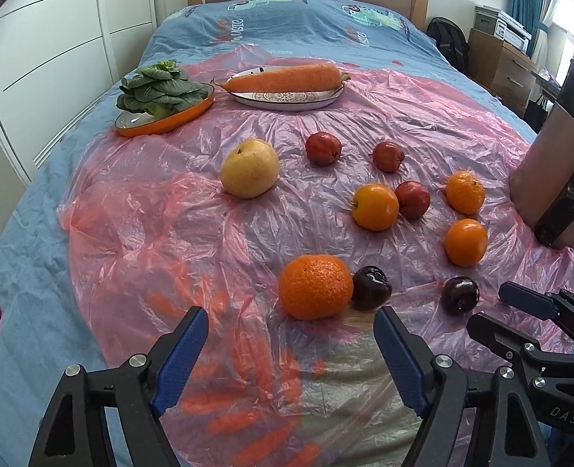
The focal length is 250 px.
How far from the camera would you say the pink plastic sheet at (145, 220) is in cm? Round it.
roughly 18cm
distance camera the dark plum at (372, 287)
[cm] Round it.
roughly 15cm
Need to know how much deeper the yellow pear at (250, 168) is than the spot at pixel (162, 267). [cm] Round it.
roughly 4cm
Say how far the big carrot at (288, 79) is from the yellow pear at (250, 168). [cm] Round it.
roughly 22cm
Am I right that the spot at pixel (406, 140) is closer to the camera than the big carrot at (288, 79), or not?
yes
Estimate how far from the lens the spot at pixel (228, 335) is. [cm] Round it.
roughly 13cm
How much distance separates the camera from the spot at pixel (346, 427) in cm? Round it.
roughly 10cm
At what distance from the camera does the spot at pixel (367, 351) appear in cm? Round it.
roughly 13cm
